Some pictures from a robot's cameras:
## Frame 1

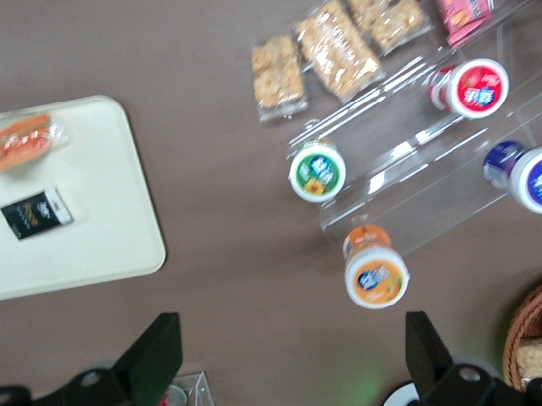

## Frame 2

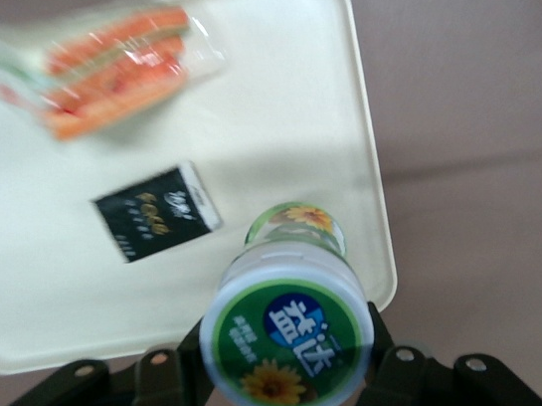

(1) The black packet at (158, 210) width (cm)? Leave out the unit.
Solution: 7.4
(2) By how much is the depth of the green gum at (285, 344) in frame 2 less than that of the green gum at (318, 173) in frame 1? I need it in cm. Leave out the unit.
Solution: 26.4
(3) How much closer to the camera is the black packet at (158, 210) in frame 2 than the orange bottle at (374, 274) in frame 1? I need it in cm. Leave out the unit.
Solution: 6.6
